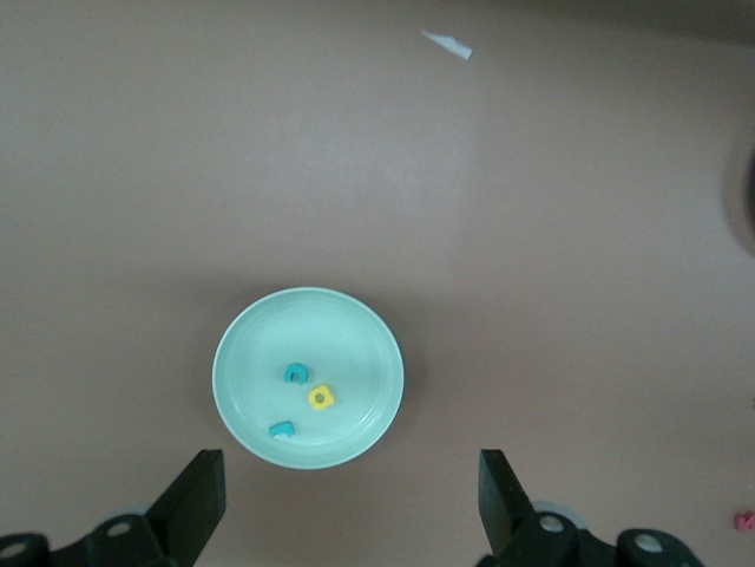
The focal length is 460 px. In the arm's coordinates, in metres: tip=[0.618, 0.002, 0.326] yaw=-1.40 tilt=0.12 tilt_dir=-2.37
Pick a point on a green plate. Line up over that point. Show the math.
Green plate: pixel (321, 330)
Going straight down, the gripper lands at: (351, 290)
Error right in the image ≈ -0.033 m
Error up in the image ≈ -0.041 m
Image right, in the arm's axes = (cos(yaw), sin(yaw)) = (cos(-1.40), sin(-1.40)) = (0.170, -0.985)
Image up, in the arm's axes = (-sin(yaw), cos(yaw)) = (0.985, 0.170)
Move = error right × image right + error up × image up = -0.033 × (0.170, -0.985) + (-0.041) × (0.985, 0.170) = (-0.046, 0.026) m
Target = tip + move = (0.618, 0.002) + (-0.046, 0.026) = (0.572, 0.028) m
Distance to move = √((-0.046)² + 0.026²) = 0.053 m
Lined up before moving (within 0.02 m)? 0.053 ≥ 0.02, so no
